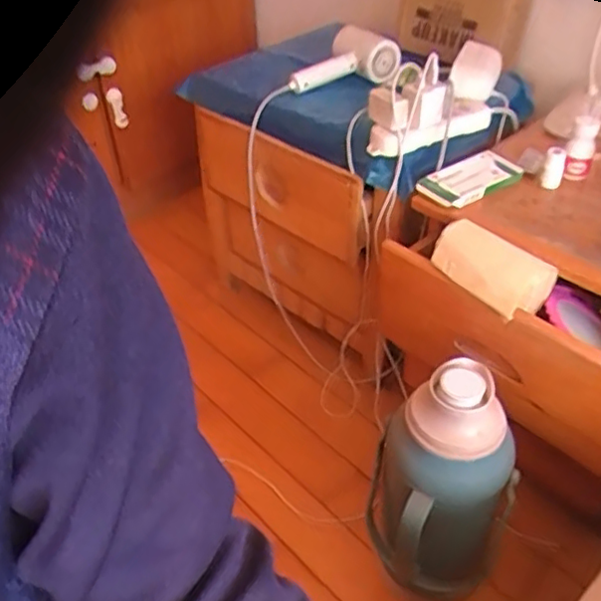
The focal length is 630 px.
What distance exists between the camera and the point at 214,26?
1.527m

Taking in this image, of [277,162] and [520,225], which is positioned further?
[277,162]

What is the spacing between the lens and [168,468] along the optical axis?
301mm

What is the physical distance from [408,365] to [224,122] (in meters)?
0.523

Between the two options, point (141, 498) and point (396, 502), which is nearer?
point (141, 498)

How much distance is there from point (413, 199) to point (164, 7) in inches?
34.72

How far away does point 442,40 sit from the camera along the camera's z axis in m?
1.126

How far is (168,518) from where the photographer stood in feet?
1.014

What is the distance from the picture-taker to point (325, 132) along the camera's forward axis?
990mm

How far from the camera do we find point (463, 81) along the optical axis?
1076mm

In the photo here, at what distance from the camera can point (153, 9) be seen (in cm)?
142.6

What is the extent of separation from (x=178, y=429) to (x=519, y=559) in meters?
0.836

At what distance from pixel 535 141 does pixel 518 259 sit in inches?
15.27

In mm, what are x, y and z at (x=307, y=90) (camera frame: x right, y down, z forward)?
(13, -360, 1085)

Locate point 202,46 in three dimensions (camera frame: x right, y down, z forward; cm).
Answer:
(-22.6, -58.6, 146.1)

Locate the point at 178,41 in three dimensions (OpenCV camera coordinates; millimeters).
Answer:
(-275, -586, 1432)

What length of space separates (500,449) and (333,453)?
1.499ft

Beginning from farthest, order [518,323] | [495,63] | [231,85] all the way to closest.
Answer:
[231,85], [495,63], [518,323]

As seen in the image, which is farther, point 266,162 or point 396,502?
point 266,162

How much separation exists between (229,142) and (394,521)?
676 millimetres

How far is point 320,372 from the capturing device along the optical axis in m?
1.239

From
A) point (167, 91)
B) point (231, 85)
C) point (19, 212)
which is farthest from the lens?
point (167, 91)

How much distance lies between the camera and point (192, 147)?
1.356 metres
